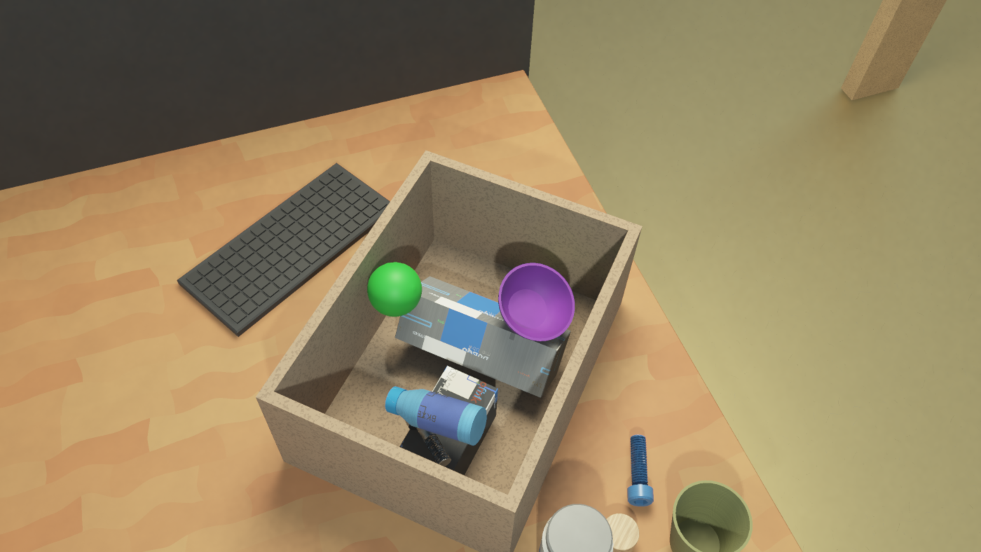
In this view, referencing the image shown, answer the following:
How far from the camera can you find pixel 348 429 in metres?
0.871

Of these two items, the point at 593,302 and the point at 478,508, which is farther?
the point at 593,302

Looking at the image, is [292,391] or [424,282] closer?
[292,391]

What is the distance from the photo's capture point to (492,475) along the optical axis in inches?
40.19

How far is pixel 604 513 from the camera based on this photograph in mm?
1001

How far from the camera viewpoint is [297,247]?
120.2 centimetres

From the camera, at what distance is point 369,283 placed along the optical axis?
1.010 metres

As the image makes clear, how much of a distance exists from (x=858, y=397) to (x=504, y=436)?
1.114 metres

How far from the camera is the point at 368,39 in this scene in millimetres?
1291

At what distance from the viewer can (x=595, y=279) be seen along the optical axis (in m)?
1.140

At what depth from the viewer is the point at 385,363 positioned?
3.635 ft

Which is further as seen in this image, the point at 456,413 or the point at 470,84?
the point at 470,84

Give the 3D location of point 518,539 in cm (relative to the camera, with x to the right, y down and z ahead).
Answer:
(3.2, 30.3, 96.8)

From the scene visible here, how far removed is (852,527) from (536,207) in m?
1.064

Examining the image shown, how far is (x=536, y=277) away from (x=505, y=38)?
520 millimetres

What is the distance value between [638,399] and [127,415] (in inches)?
25.63

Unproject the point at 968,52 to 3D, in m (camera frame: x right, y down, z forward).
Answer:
(1.441, -0.675, 2.531)

